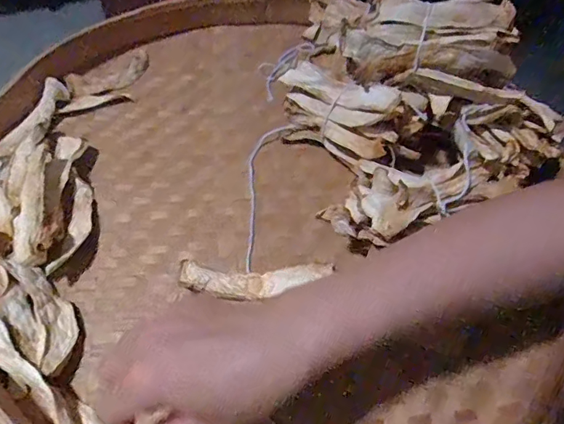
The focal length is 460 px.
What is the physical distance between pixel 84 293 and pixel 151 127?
190 millimetres

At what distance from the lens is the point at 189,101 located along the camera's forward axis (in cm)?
51.6

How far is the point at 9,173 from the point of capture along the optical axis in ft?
1.428

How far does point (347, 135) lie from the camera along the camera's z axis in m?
0.427

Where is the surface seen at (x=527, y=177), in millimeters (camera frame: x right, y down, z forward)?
(224, -32, 420)

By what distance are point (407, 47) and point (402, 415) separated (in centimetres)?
29.8

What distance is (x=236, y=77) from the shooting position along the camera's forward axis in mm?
537

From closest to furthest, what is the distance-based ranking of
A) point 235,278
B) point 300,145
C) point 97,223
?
point 235,278 < point 97,223 < point 300,145

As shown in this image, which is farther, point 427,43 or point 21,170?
point 21,170

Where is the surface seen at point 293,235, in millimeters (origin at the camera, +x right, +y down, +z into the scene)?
(10, 21, 414)

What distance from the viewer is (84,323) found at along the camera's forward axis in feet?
1.251

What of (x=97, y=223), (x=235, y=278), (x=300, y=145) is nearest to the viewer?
(x=235, y=278)

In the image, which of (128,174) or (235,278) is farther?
(128,174)

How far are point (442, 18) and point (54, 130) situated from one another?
40.4 cm

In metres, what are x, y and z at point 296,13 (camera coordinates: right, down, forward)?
(0.018, -0.245, 0.569)

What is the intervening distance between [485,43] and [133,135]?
347 millimetres

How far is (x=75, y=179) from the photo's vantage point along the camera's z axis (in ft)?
1.446

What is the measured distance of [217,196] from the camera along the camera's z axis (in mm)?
437

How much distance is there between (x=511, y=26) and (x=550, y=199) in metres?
0.177

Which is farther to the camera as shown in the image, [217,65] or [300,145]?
[217,65]

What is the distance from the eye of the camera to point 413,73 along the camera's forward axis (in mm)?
399

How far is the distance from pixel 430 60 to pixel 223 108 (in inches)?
8.89

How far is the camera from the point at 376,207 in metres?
0.354
